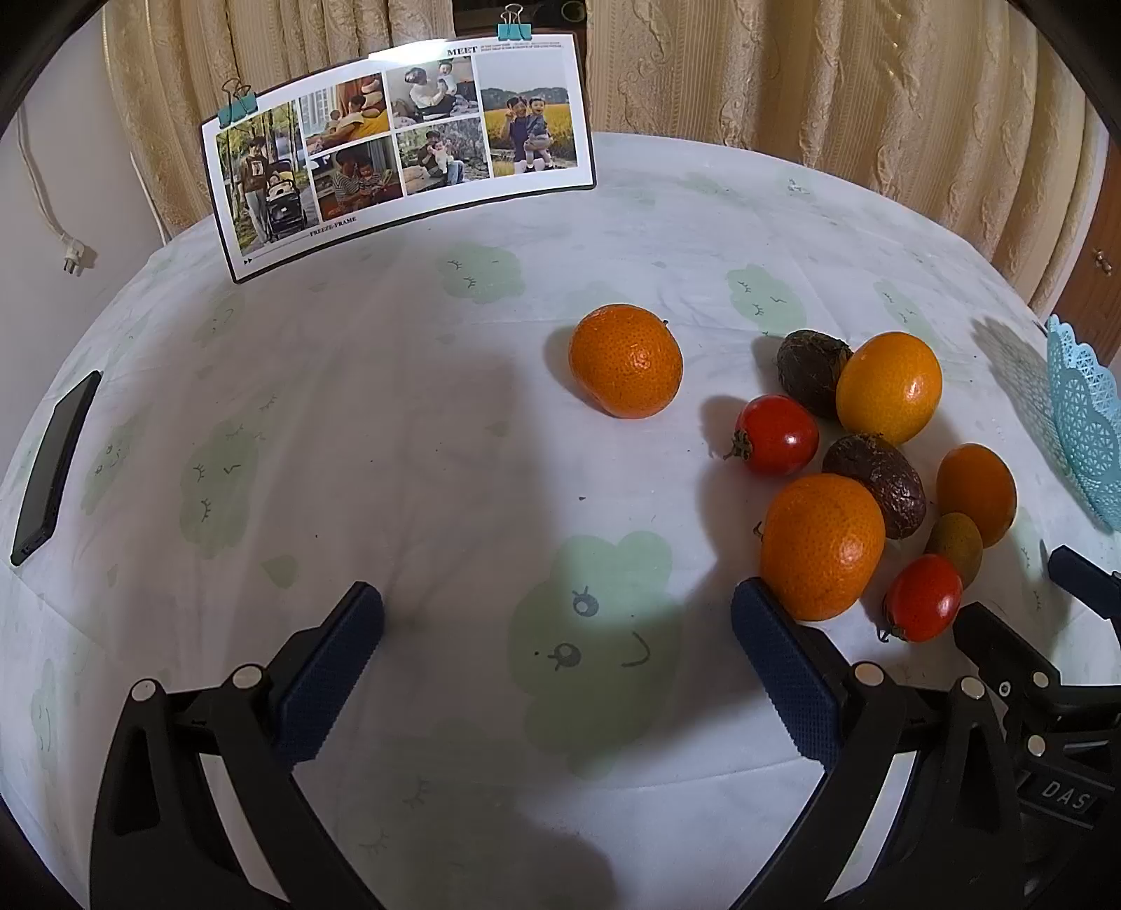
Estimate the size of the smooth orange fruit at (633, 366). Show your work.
Physical size: about 3.9 cm
Endpoints: (584, 317), (669, 402)
Size in pixels = sqrt((669 - 584)^2 + (402 - 317)^2) = 120 px
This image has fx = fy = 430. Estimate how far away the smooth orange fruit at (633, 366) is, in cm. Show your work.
Distance from the camera = focal length * physical size / size in pixels = 430 * 3.9 / 120 = 14.0 cm
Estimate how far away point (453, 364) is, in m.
0.169
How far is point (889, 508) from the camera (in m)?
0.097
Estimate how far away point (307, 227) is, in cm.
24.1
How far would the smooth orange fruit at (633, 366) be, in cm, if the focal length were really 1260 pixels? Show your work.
Distance from the camera = focal length * physical size / size in pixels = 1260 * 3.9 / 120 = 41.0 cm
